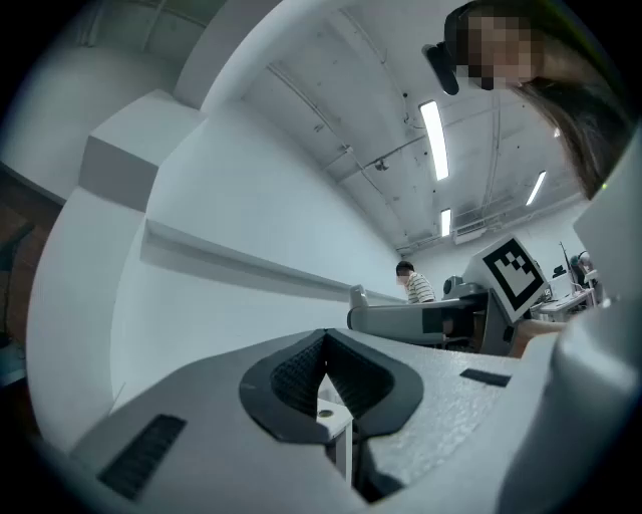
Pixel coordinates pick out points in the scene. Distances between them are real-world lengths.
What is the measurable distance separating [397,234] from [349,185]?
229.1 cm

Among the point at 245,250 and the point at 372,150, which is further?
the point at 372,150

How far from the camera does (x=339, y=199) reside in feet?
7.207

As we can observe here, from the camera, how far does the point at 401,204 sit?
3209mm

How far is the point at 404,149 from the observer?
2.038 meters

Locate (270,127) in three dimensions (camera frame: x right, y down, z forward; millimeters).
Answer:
(-590, -1462, 1376)

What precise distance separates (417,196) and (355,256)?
241.3 centimetres

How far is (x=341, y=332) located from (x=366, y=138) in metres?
2.602

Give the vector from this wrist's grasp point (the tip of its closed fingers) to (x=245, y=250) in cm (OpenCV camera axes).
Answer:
(-44.5, -8.5, 69.8)

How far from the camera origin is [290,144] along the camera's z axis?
1.601 m

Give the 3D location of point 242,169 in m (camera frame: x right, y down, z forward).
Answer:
(-0.578, -0.631, 0.937)

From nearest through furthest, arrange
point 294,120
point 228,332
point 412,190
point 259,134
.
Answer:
point 228,332 < point 259,134 < point 294,120 < point 412,190

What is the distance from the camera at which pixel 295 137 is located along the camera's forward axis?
5.503 feet

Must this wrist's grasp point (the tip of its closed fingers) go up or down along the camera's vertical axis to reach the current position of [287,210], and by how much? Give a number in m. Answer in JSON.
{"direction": "up", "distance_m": 0.431}

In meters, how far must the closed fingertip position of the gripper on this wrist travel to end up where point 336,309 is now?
1.559

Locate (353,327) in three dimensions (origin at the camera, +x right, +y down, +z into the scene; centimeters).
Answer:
(2.9, 6.7, 13.3)

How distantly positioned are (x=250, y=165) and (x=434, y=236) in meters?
5.369

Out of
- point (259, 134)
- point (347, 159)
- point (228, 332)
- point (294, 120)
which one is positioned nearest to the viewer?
point (228, 332)

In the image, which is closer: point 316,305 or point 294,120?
point 316,305

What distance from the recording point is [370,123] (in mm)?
1675

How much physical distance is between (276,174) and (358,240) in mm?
1493

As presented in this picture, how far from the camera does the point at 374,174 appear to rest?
2.511 m

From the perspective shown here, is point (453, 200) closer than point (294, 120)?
No

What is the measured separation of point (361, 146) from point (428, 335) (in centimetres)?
261.8

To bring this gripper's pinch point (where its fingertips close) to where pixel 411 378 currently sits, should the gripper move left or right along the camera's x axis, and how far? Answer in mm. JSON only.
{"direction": "right", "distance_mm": 30}

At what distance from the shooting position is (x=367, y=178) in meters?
2.218

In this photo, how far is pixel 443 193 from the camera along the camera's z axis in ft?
9.388
